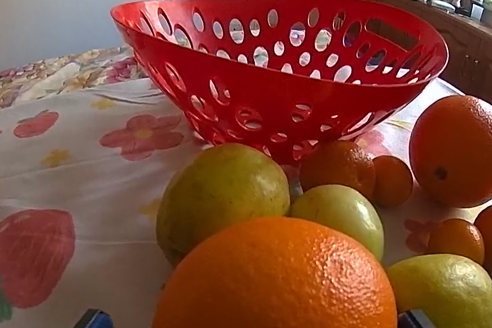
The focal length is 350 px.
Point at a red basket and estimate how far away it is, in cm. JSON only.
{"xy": [277, 75], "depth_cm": 14.2}
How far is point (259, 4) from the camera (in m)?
0.31
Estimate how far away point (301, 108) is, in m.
0.17
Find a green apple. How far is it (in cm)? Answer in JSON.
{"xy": [339, 208], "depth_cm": 14.9}
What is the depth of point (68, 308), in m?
0.15
